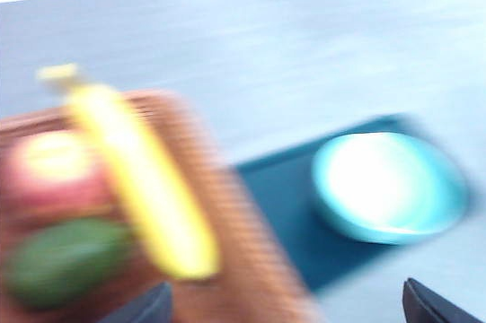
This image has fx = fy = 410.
Any idea how far the green fruit near (61, 262) is from the basket near (256, 275) in centimetres? Return JSON.
Answer: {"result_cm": 13.3}
What's farther from the viewpoint: the green fruit near (61, 262) or the banana near (142, 185)? Return JSON.
Answer: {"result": "banana"}
Teleop here, how wide is the green fruit near (61, 262) so I can set the jaws in centimetres? Return JSON.
Answer: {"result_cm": 5.4}
please estimate depth for the basket near (256, 275)
(Unit: centimetres) Return JSON.
Answer: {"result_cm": 30.7}
